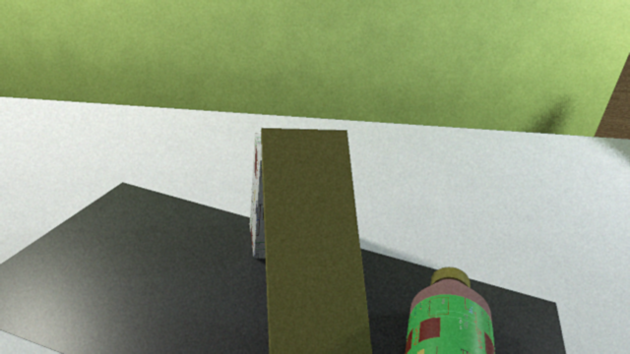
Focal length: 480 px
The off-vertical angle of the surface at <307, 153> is 51 degrees.
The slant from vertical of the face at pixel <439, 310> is 63 degrees.
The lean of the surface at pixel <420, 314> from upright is 34 degrees.
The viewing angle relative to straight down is 62 degrees.
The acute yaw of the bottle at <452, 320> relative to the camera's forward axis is 11 degrees.
